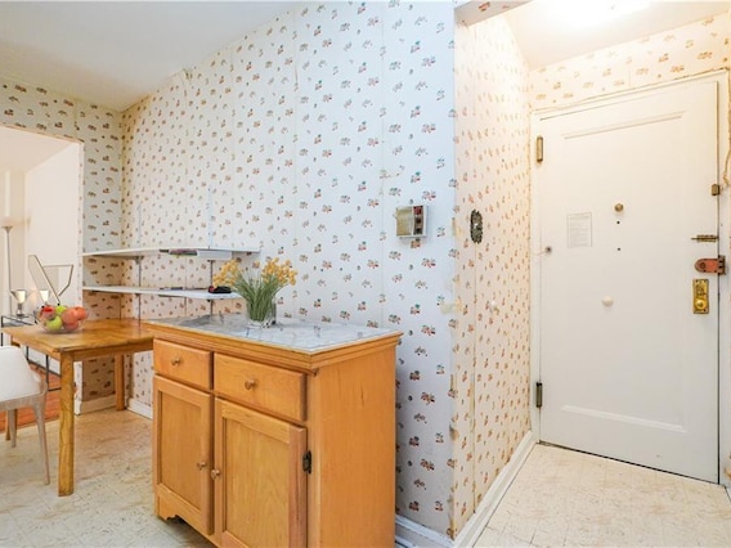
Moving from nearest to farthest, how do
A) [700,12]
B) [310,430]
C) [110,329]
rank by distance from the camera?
1. [310,430]
2. [700,12]
3. [110,329]

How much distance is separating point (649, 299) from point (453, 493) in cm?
153

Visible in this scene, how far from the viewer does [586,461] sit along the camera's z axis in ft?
7.39

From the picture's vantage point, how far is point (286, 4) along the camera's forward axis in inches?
81.5

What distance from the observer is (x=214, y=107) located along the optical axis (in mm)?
2606

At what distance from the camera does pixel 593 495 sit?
1.91 m

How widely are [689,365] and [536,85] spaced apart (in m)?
1.80

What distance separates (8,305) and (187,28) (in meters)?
4.94

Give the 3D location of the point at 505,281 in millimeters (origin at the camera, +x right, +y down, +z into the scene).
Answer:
(721, 36, 2086)

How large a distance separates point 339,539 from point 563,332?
70.5 inches

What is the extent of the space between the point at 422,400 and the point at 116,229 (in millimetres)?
3082

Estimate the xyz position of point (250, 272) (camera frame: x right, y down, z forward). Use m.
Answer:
(-0.65, -0.01, 2.33)

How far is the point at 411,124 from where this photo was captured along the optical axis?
162 centimetres

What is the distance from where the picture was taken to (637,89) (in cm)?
218

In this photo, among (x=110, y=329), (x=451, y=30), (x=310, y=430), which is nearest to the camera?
(x=310, y=430)

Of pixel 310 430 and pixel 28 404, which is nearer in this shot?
pixel 310 430

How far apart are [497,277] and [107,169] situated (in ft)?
10.6

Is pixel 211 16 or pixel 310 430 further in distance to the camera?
pixel 211 16

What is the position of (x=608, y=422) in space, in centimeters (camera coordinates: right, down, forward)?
(137, 84, 227)

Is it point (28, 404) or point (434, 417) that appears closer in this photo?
point (434, 417)

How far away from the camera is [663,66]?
83.6 inches

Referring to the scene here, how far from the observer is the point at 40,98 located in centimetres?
305

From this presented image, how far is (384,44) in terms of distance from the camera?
1.71m
